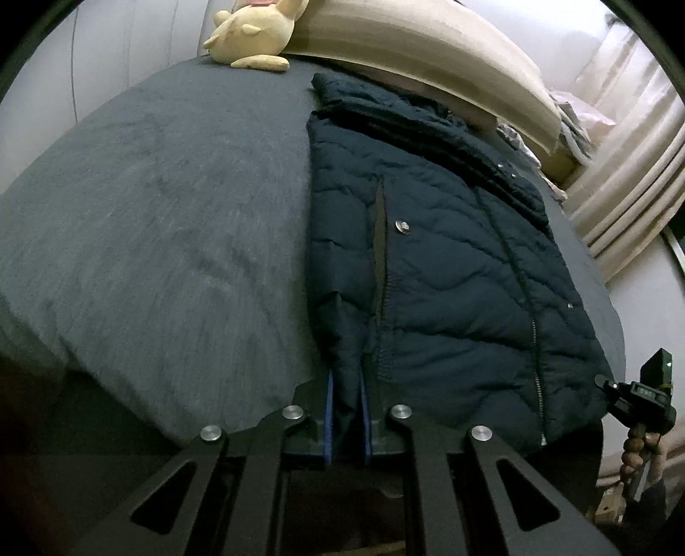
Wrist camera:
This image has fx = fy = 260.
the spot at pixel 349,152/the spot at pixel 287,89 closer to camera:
The spot at pixel 349,152.
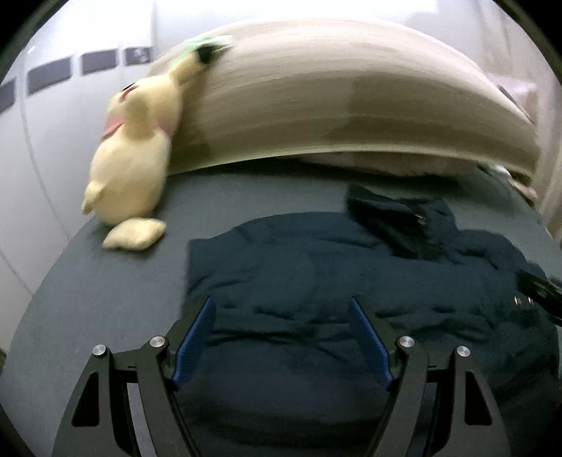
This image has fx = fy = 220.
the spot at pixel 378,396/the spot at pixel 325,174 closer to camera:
The spot at pixel 378,396.
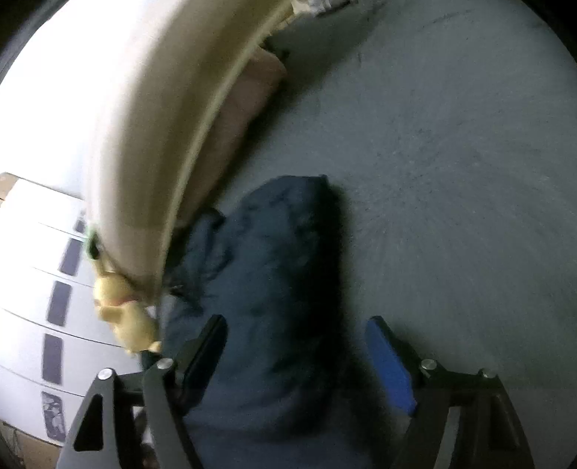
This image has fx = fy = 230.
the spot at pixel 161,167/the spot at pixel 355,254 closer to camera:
The spot at pixel 355,254.
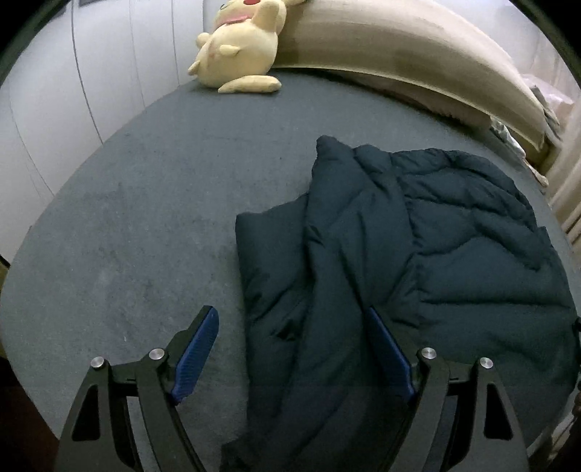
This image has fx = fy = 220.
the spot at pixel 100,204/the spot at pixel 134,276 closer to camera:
The spot at pixel 134,276.
